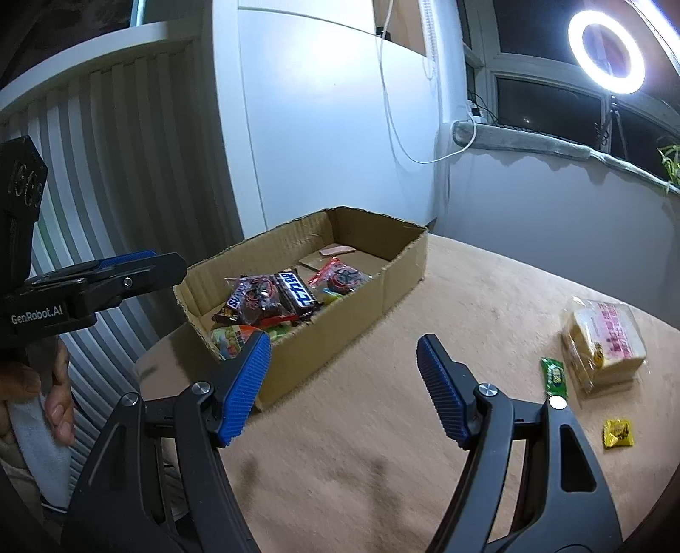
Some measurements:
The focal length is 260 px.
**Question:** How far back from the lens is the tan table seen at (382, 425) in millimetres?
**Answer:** 165 millimetres

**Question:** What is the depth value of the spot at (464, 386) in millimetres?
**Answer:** 75 millimetres

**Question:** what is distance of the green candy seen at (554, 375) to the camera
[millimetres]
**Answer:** 164 millimetres

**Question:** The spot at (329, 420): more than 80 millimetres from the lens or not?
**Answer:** yep

